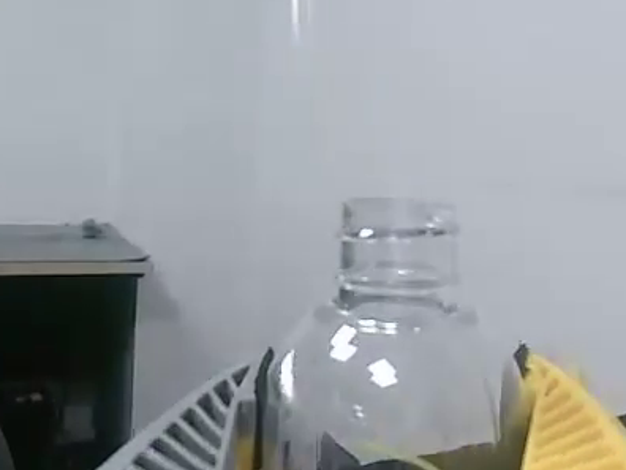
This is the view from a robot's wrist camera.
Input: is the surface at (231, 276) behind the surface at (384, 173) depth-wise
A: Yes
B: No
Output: A: Yes
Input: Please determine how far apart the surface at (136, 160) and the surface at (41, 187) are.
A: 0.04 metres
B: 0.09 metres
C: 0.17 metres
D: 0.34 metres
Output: C: 0.17 metres
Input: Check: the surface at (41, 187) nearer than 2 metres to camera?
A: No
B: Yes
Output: B: Yes
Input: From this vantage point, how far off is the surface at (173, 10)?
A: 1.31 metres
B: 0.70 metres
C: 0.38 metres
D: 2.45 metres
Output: A: 1.31 metres
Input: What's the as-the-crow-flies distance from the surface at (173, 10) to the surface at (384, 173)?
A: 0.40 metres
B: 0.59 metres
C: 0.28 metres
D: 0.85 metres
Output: B: 0.59 metres
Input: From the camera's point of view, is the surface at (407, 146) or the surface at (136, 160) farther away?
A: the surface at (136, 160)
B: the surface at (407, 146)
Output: A: the surface at (136, 160)
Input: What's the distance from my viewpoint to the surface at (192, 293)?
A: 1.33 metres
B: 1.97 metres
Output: A: 1.33 metres
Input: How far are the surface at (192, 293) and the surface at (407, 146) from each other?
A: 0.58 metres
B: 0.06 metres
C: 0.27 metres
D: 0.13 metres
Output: A: 0.58 metres
